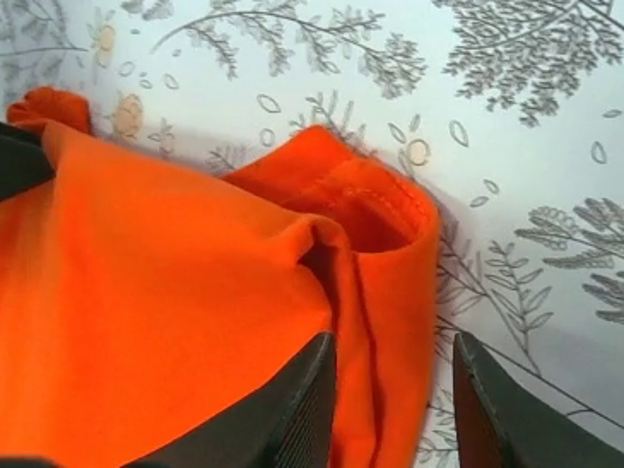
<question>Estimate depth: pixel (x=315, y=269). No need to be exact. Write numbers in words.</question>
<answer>nineteen centimetres</answer>
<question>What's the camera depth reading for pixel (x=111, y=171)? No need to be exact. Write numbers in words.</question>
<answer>twenty-four centimetres</answer>
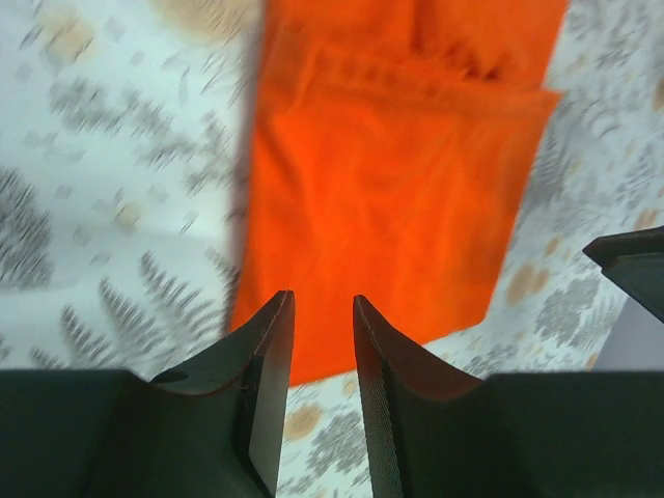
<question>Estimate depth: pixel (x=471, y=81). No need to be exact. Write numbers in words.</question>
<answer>twenty-one centimetres</answer>
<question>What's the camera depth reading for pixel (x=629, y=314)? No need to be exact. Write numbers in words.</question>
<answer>sixty-five centimetres</answer>
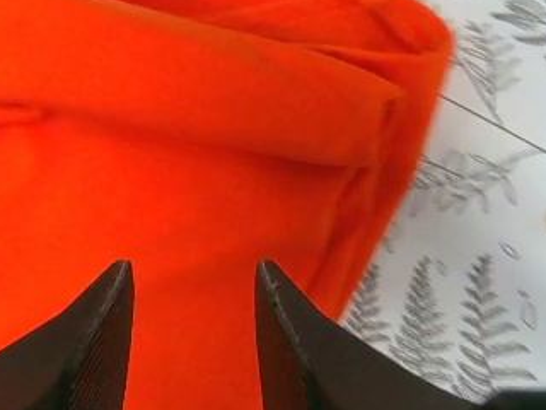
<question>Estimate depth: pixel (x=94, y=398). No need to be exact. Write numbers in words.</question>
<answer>nine centimetres</answer>
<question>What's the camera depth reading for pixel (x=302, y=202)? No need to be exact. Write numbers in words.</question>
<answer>twenty-three centimetres</answer>
